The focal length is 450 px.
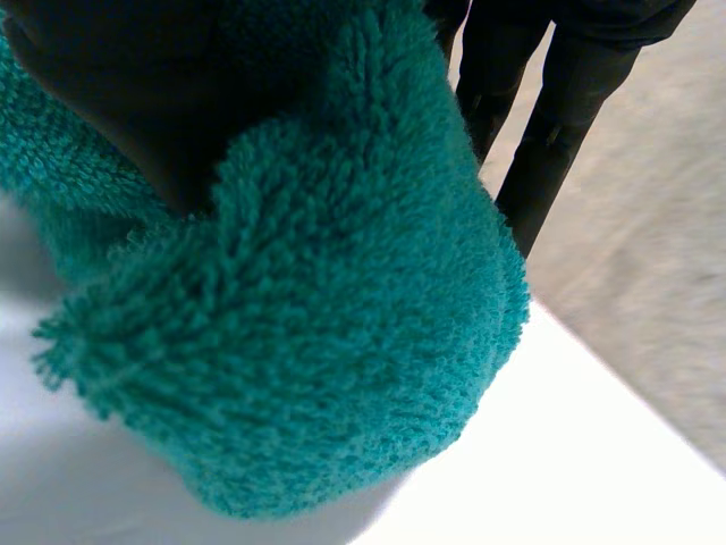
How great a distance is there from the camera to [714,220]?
50.3 centimetres

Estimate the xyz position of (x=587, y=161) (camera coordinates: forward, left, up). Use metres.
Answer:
(0.587, -0.301, 0.142)

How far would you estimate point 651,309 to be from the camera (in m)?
0.53

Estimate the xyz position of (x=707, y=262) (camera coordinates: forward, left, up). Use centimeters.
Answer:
(50.3, -39.6, 0.7)

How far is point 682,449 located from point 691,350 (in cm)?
11.5

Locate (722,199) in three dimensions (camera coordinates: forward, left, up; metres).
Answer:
(0.500, -0.410, 0.079)

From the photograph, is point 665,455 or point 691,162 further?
point 691,162

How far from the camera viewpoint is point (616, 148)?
56.8 centimetres

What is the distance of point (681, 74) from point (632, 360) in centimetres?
35.0

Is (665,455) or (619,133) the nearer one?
(665,455)

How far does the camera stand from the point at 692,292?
51.0 cm

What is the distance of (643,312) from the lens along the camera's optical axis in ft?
1.76

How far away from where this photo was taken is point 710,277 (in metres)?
0.50

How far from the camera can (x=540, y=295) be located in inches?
23.94

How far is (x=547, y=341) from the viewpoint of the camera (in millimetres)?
446

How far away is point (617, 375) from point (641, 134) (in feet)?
0.99

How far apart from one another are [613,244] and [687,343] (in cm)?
14.0

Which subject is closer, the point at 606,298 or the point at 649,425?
the point at 649,425

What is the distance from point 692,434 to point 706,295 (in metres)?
0.16

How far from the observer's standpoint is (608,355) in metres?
0.55

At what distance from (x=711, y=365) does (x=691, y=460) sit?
11.7 cm
